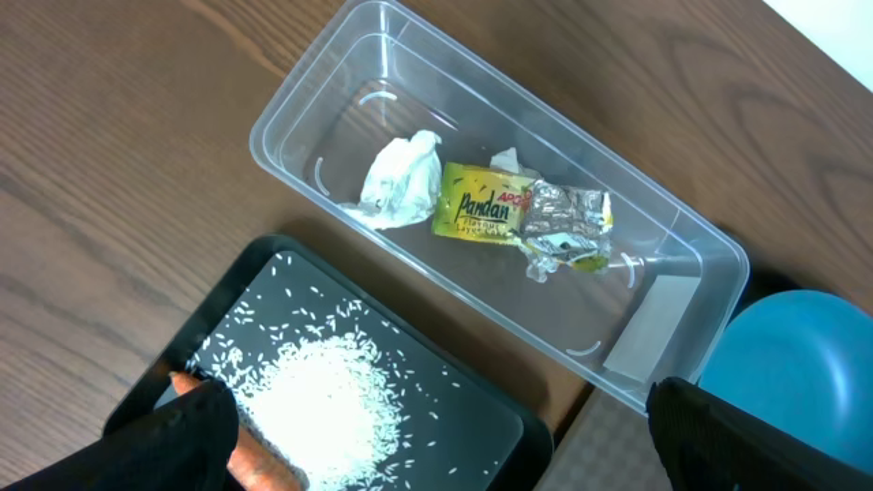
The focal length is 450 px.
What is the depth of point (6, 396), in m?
0.31
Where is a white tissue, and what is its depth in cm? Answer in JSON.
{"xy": [401, 183], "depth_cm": 32.5}
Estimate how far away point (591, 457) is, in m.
0.37
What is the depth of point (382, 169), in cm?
33.0
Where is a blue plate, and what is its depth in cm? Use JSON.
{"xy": [789, 367], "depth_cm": 40.5}
